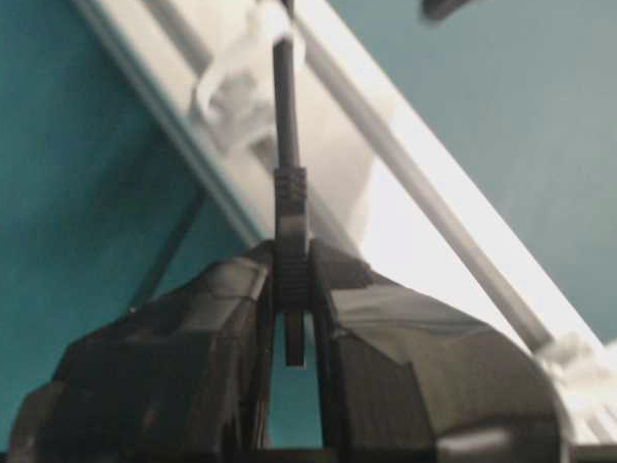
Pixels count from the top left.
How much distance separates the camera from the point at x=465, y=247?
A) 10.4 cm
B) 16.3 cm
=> B) 16.3 cm
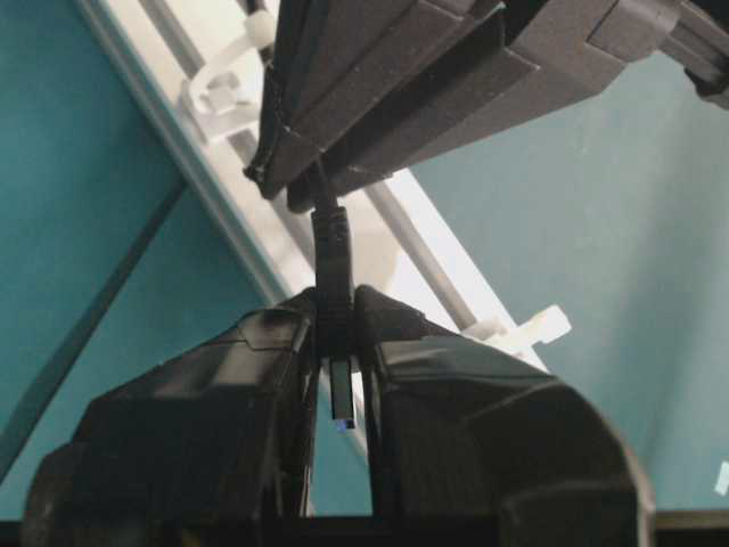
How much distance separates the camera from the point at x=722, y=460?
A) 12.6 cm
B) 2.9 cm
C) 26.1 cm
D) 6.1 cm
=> C) 26.1 cm
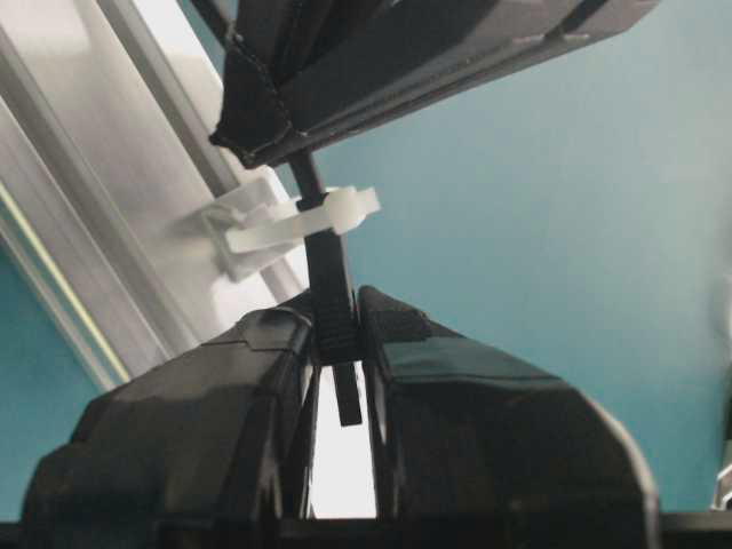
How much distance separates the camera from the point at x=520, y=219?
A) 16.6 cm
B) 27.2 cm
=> B) 27.2 cm
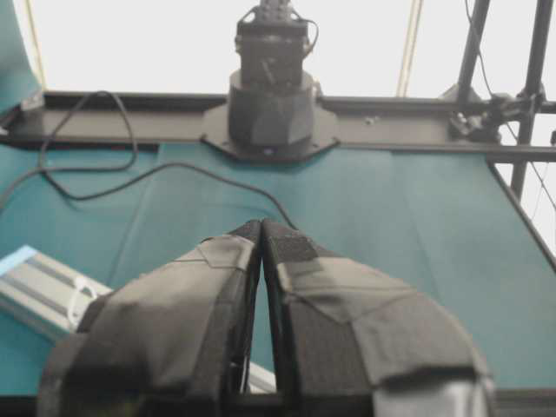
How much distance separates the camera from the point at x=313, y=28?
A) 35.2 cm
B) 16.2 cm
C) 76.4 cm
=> C) 76.4 cm
